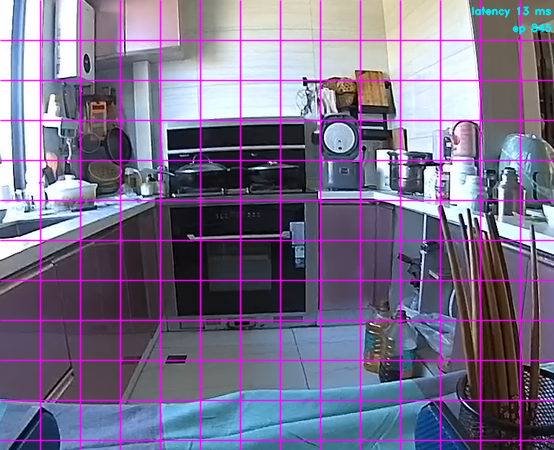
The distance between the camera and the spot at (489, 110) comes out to 5.7 feet.
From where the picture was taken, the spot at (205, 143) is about 8.7 feet away.
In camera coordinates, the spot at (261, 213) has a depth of 7.8 feet.
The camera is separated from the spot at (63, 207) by 6.0 feet.
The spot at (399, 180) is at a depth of 7.1 feet.
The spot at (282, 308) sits 8.1 feet from the camera.
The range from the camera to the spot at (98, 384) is 4.2 feet.
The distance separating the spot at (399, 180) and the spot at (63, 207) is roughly 5.3 feet.
